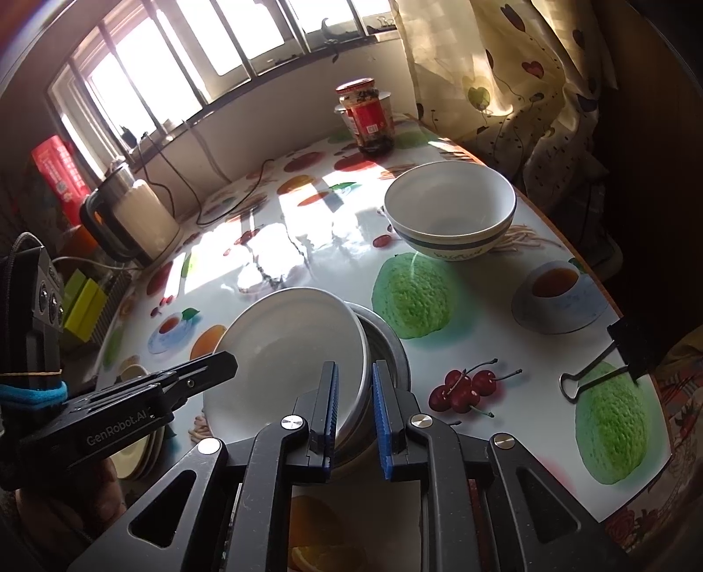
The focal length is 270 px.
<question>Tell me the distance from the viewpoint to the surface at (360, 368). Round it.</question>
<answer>13 cm from the camera.</answer>
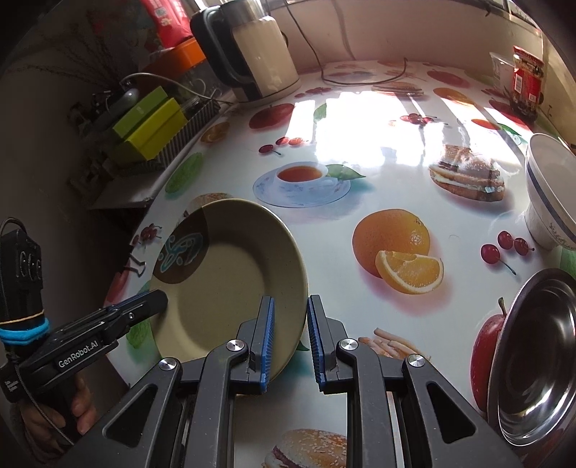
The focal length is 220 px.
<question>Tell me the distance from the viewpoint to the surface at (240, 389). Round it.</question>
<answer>7 cm from the camera.</answer>
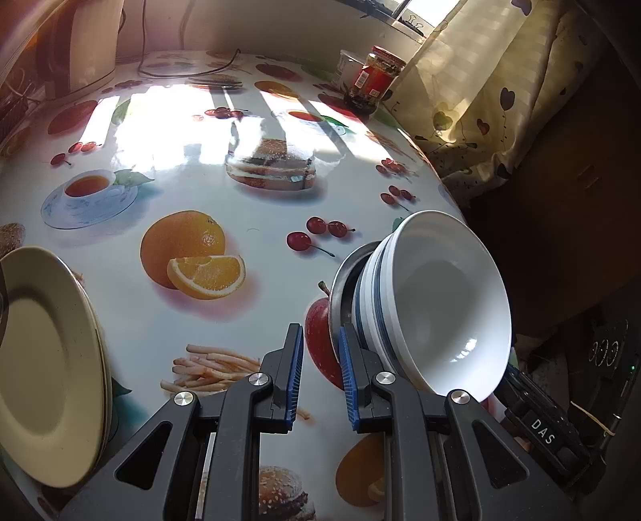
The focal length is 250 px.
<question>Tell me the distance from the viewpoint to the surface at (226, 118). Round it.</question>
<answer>23 cm from the camera.</answer>
